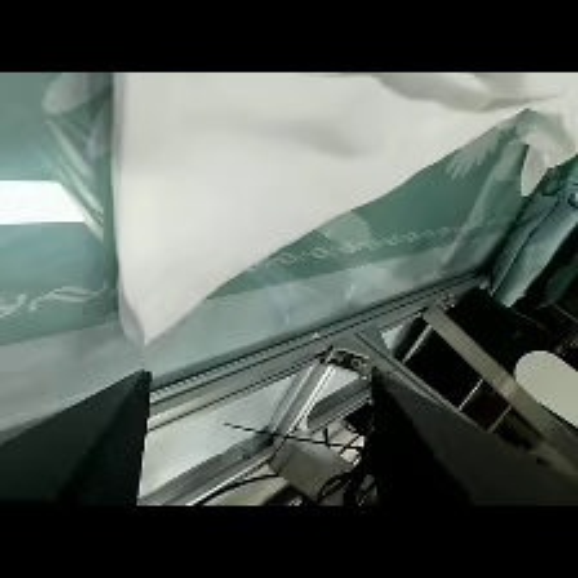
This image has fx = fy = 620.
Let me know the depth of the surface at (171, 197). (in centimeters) 22.8 cm
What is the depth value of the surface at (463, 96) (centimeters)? 37.2 cm
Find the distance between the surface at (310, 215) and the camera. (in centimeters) 31.9 cm
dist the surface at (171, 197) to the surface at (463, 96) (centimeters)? 22.6 cm
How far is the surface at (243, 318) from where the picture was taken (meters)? 0.342 m
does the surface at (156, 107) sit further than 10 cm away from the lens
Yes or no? Yes
